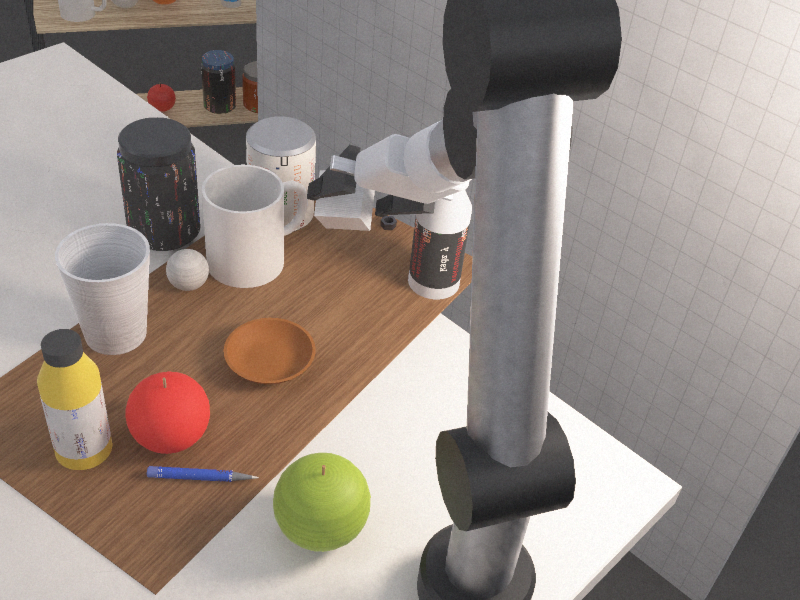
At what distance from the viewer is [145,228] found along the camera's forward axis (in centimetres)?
101.9

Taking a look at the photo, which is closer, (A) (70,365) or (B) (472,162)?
(B) (472,162)

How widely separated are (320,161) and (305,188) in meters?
0.619

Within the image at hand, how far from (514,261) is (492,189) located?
1.77 inches

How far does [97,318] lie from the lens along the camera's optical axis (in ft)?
2.914

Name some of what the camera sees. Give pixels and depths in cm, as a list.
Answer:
- bowl (269,350): 94.6 cm
- jar (159,182): 97.9 cm

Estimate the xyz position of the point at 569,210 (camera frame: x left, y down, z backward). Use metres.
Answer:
(-0.227, -0.120, -1.303)

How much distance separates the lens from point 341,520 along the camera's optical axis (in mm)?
751

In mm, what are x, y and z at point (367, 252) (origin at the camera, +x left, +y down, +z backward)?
(36, -52, -1073)

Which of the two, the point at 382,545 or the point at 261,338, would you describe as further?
the point at 261,338

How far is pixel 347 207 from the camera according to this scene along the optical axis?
0.948 metres

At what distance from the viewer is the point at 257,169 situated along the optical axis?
3.302ft

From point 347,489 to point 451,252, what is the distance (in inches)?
12.37

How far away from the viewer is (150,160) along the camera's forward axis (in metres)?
0.963

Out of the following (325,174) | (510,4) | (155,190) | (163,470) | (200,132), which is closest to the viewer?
(510,4)

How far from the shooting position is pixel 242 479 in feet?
2.726

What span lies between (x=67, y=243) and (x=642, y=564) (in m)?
1.041

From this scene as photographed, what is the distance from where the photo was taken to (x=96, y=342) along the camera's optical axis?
0.918 m
